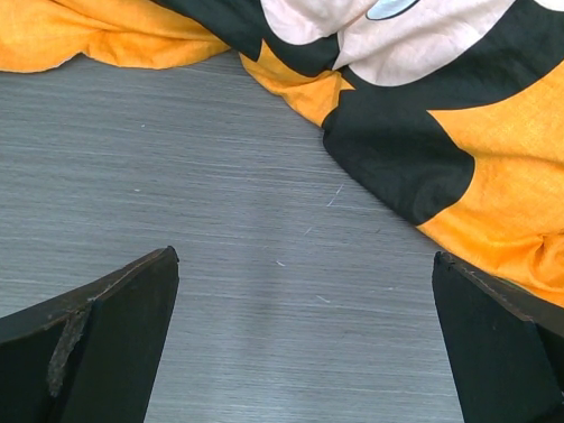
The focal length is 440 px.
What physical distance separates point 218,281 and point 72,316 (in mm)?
291

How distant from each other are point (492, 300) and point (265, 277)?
0.959 feet

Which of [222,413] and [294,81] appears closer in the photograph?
[222,413]

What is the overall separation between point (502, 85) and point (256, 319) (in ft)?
0.863

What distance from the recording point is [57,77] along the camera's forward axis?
432 millimetres

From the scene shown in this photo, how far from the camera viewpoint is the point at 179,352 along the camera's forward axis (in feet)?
1.180

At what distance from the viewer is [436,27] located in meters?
0.311

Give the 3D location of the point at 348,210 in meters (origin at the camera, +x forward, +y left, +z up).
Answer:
(0.399, -0.061, 0.001)

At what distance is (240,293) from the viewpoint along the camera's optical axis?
1.230 ft

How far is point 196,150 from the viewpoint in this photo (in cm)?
41.3

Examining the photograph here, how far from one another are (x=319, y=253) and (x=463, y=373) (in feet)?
0.889

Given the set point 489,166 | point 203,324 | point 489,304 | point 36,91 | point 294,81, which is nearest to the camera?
point 489,304

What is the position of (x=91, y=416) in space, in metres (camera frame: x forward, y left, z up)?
(0.096, 0.040, -0.044)

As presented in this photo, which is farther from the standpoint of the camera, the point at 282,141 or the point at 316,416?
the point at 282,141

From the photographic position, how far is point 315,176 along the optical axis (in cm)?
40.8

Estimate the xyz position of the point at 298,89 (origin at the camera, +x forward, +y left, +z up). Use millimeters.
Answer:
(407, -16, 114)

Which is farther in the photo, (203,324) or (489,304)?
(203,324)

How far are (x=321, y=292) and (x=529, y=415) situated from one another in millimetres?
298

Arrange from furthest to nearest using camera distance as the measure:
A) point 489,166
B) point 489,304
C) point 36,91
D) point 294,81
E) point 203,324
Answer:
point 36,91, point 294,81, point 203,324, point 489,166, point 489,304

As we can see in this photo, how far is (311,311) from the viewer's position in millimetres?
371

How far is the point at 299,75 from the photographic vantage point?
0.390m

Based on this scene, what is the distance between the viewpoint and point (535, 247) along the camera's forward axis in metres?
0.360

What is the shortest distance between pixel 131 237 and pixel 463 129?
28.6cm
